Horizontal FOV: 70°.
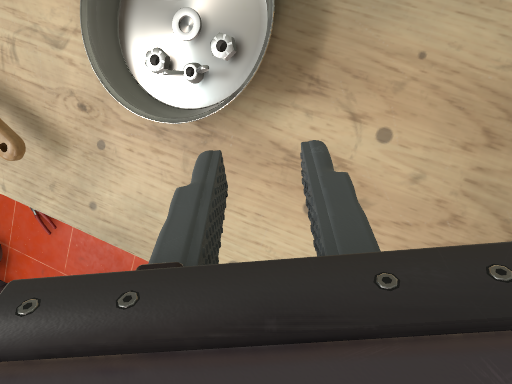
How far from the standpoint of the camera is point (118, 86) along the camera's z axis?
288mm

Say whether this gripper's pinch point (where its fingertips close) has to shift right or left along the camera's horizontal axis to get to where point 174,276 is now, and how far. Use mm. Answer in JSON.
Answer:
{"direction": "left", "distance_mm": 20}

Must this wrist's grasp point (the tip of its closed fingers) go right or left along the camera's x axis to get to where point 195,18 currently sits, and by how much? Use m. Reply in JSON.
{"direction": "left", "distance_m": 0.049}

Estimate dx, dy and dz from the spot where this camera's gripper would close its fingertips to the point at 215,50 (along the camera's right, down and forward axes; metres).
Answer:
(-0.033, -0.093, 0.109)

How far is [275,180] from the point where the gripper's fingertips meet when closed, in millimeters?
137

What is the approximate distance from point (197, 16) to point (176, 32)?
0.021m

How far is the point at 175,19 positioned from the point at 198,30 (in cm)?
2.1

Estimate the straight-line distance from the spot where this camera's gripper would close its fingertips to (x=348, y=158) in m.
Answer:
0.136

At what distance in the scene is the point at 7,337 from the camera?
0.224ft

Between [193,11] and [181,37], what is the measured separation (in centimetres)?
2.1

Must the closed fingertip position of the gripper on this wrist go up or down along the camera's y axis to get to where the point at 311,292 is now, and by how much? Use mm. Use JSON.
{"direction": "down", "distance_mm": 31}

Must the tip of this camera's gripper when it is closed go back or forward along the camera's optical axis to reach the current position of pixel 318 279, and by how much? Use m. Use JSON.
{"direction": "back", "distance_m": 0.092}

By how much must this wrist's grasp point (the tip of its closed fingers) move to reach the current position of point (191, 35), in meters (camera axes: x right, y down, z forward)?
(-0.052, -0.108, 0.118)

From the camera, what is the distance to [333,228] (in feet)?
0.341

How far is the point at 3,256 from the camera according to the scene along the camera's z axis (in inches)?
64.70

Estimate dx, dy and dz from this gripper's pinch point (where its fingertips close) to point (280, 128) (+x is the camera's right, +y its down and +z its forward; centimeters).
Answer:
(1.6, -3.9, 12.8)

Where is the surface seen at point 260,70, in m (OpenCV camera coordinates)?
(0.004, -0.095, 0.288)

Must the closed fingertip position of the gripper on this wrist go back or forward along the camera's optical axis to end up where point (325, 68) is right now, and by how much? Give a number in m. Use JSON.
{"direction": "forward", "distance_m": 0.111}

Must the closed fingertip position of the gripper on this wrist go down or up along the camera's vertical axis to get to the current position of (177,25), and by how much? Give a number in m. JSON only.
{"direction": "up", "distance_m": 0.116}

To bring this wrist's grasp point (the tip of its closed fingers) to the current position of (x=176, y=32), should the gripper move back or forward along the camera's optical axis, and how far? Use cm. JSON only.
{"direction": "forward", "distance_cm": 12.0}
